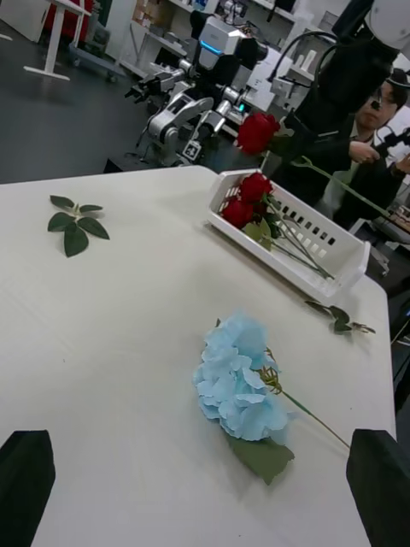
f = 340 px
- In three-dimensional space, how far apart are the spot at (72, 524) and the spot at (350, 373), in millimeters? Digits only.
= 480
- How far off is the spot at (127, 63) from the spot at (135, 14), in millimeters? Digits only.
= 796
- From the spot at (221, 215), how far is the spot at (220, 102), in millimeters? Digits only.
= 1633
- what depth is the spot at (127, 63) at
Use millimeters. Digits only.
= 6034
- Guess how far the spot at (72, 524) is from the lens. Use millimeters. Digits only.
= 249
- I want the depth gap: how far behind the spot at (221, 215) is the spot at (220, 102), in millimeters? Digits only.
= 1319
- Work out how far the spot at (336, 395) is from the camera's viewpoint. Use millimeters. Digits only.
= 513
